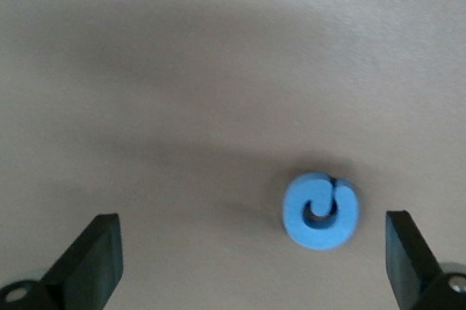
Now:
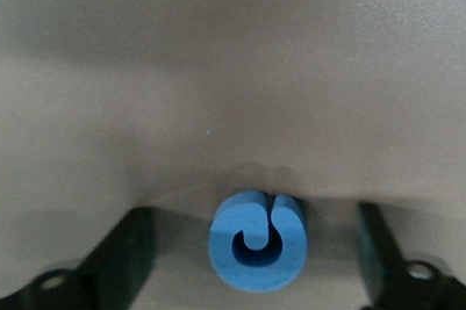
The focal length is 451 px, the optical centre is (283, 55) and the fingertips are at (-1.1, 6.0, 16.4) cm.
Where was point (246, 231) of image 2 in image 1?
[314, 200]
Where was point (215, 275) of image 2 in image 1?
[283, 232]
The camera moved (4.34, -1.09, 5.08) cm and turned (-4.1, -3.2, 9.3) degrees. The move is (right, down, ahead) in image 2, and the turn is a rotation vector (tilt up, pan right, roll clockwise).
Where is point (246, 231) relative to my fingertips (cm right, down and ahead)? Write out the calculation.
Same point in image 1: (314, 200)
Lens distortion: small
Without the rotation = (314, 200) rotated by (4.1, 3.2, -9.3) degrees = (359, 157)
Disparity in x = 359 - 246 = 113 px
Pixels from centre = 359 - 283 = 76 px
Depth = (focal length * move right - pixels from centre * move ahead) / disparity = (451 * 4.34 - 76 * 5.08) / 113 = (1957.34 - 386.08) / 113 = 1571.26 / 113 = 13.9 cm
Right of the camera = (x - centre x) * depth / focal length = (246 - 283) * 13.9 / 451 = -1.1 cm
Down from the camera = (y - centre y) * depth / focal length = (231 - 55) * 13.9 / 451 = 5.4 cm
From the fingertips = (right, down, depth) - fingertips = (-1.1, 5.4, 13.9) - (-1.1, 6.0, 16.4) = (0.0, -0.6, -2.5) cm
Is that point where the fingertips would close? yes
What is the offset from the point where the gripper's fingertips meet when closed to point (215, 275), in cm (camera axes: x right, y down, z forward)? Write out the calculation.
Same point in image 1: (283, 232)
Lens distortion: small
Without the rotation = (283, 232) rotated by (4.1, 3.2, -9.3) degrees = (333, 192)
Disparity in x = 333 - 215 = 118 px
Pixels from centre = 333 - 283 = 50 px
Depth = (focal length * move right - pixels from centre * move ahead) / disparity = (451 * 4.34 - 50 * 5.08) / 118 = (1957.34 - 254) / 118 = 1703.34 / 118 = 14.4 cm
Right of the camera = (x - centre x) * depth / focal length = (215 - 283) * 14.4 / 451 = -2.2 cm
Down from the camera = (y - centre y) * depth / focal length = (275 - 55) * 14.4 / 451 = 7.0 cm
From the fingertips = (right, down, depth) - fingertips = (-2.2, 7.0, 14.4) - (-1.1, 6.0, 16.4) = (-1.1, 1.0, -2.0) cm
Is that point where the fingertips would close? yes
